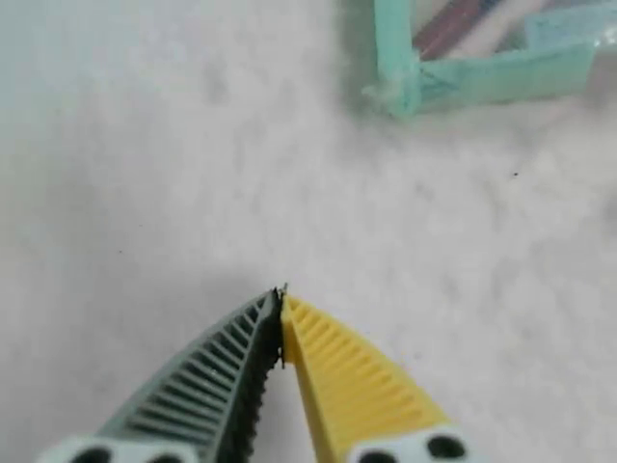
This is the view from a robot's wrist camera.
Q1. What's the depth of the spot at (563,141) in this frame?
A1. roughly 6.0 inches

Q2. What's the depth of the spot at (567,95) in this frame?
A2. roughly 6.1 inches

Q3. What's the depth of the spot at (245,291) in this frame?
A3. roughly 6.4 inches

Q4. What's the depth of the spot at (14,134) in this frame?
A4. roughly 7.4 inches

